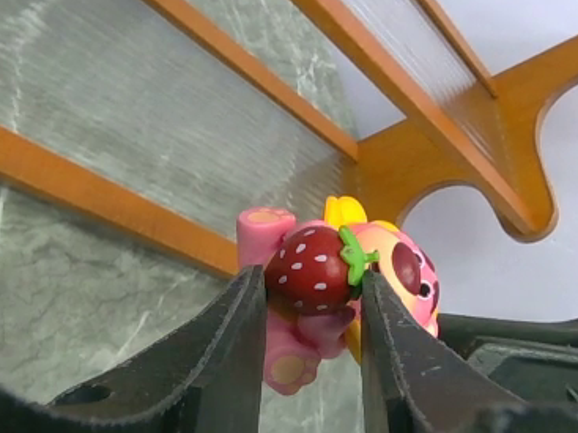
In camera coordinates, the point at 342,71 has a depth of 65 cm.
The estimated depth of the point at 186,183 from the camera is 39 cm.
The point at 33,170 is at a depth of 28 cm.
The distance from the camera to the point at 266,410 is 38 cm.
For the point at 279,101 versus the point at 221,282, closer to the camera is the point at 221,282.
